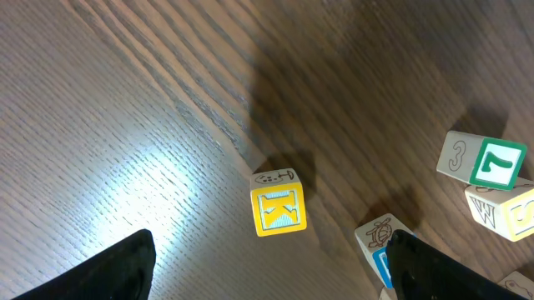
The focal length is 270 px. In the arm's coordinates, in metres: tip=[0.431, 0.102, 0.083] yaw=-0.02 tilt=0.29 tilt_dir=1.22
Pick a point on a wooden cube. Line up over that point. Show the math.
Wooden cube: at (277, 194)
Where the gripper would land: (257, 191)
Gap right in the image ≈ 0.011 m
Gap up in the image ≈ -0.002 m
Image right, in the arm's axes = (cos(yaw), sin(yaw)) = (cos(-0.02), sin(-0.02)) = (1.000, -0.020)
Image up, in the arm's axes = (-sin(yaw), cos(yaw)) = (0.020, 1.000)
Move = gap right · image right + gap up · image up = 0.011 · (1.000, -0.020) + (-0.002) · (0.020, 1.000) = (0.011, -0.002) m
Goal = tip + move = (0.431, 0.102) + (0.011, -0.002) = (0.442, 0.100) m
Length of the move = √(0.011² + (-0.002)²) = 0.011 m
Already lined up (within 0.02 m)? 0.011 < 0.02, so yes
